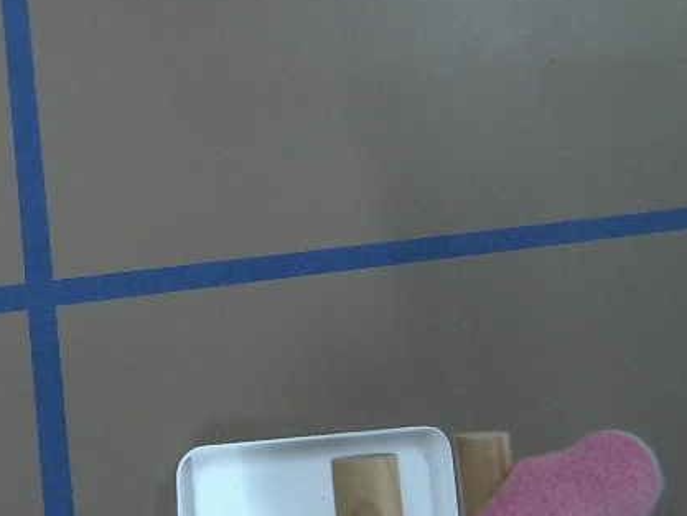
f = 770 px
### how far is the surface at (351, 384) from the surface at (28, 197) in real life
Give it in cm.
Around 14.4 cm.

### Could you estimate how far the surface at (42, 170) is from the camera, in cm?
It's 29.0 cm away.

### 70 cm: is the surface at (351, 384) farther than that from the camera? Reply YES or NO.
NO

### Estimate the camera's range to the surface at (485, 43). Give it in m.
I'd say 0.352 m.

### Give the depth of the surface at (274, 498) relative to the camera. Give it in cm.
Around 28.5 cm.

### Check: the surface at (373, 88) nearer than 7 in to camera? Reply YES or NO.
NO

